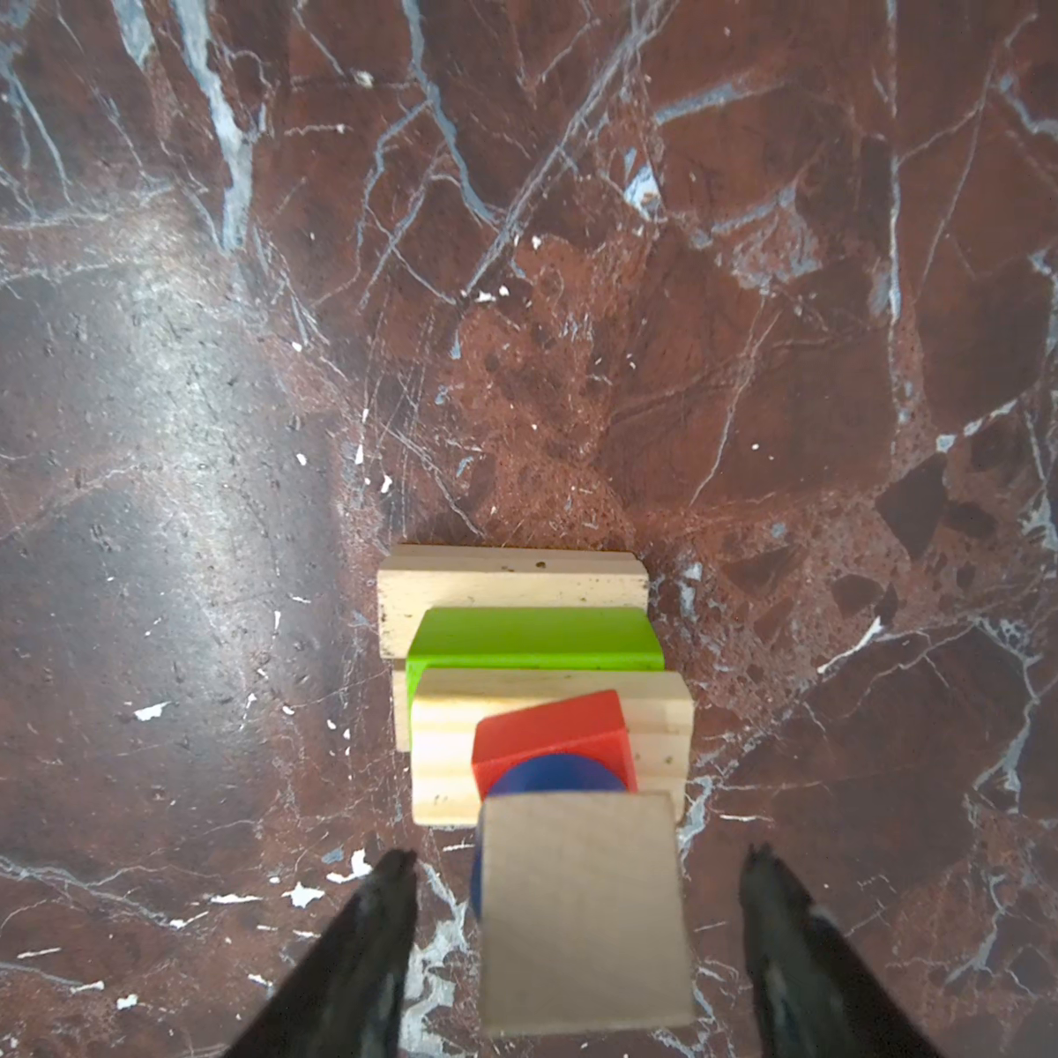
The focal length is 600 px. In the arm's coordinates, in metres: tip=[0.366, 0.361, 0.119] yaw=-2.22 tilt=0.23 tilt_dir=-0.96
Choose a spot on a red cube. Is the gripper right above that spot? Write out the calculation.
Red cube: at (576, 725)
Spot straight below the gripper: (562, 873)
Gap right in the picture ≈ 0.005 m
Gap up in the picture ≈ 0.010 m
Picture right, in the arm's axes = (cos(yaw), sin(yaw)) = (cos(-2.22), sin(-2.22)) = (-0.605, -0.797)
Picture up, in the arm's axes = (-sin(yaw), cos(yaw)) = (0.797, -0.605)
Move = gap right · picture right + gap up · picture up = 0.005 · (-0.605, -0.797) + 0.010 · (0.797, -0.605) = (0.005, -0.010) m
Goal = tip + move = (0.366, 0.361) + (0.005, -0.010) = (0.371, 0.351) m
Distance to move = √(0.005² + (-0.010)²) = 0.011 m
Lined up (within 0.02 m)? 0.011 < 0.02, so yes
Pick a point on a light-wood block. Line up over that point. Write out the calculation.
Light-wood block: at (582, 920)
Spot straight below the gripper: (562, 873)
Gap right in the picture ≈ 0.003 m
Gap up in the picture ≈ -0.001 m
Picture right, in the arm's axes = (cos(yaw), sin(yaw)) = (cos(-2.22), sin(-2.22)) = (-0.605, -0.797)
Picture up, in the arm's axes = (-sin(yaw), cos(yaw)) = (0.797, -0.605)
Move = gap right · picture right + gap up · picture up = 0.003 · (-0.605, -0.797) + (-0.001) · (0.797, -0.605) = (-0.003, -0.002) m
Goal = tip + move = (0.366, 0.361) + (-0.003, -0.002) = (0.363, 0.359) m
Distance to move = √((-0.003)² + (-0.002)²) = 0.004 m
Already lined up (within 0.02 m)? 0.004 < 0.02, so yes
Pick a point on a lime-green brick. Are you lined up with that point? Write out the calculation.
Lime-green brick: at (470, 637)
Spot straight below the gripper: (562, 873)
Gap right in the picture ≈ -0.017 m
Gap up in the picture ≈ 0.013 m
Picture right, in the arm's axes = (cos(yaw), sin(yaw)) = (cos(-2.22), sin(-2.22)) = (-0.605, -0.797)
Picture up, in the arm's axes = (-sin(yaw), cos(yaw)) = (0.797, -0.605)
Move = gap right · picture right + gap up · picture up = -0.017 · (-0.605, -0.797) + 0.013 · (0.797, -0.605) = (0.021, 0.006) m
Goal = tip + move = (0.366, 0.361) + (0.021, 0.006) = (0.387, 0.367) m
Distance to move = √(0.021² + 0.006²) = 0.022 m
Lined up (within 0.02 m)? 0.022 ≥ 0.02, so no
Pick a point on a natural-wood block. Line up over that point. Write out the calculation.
Natural-wood block: at (428, 575)
Spot straight below the gripper: (562, 873)
Gap right in the picture ≈ -0.030 m
Gap up in the picture ≈ 0.021 m
Picture right, in the arm's axes = (cos(yaw), sin(yaw)) = (cos(-2.22), sin(-2.22)) = (-0.605, -0.797)
Picture up, in the arm's axes = (-sin(yaw), cos(yaw)) = (0.797, -0.605)
Move = gap right · picture right + gap up · picture up = -0.030 · (-0.605, -0.797) + 0.021 · (0.797, -0.605) = (0.035, 0.011) m
Goal = tip + move = (0.366, 0.361) + (0.035, 0.011) = (0.401, 0.372) m
Distance to move = √(0.035² + 0.011²) = 0.037 m
Already lined up (within 0.02 m)? 0.037 ≥ 0.02, so no
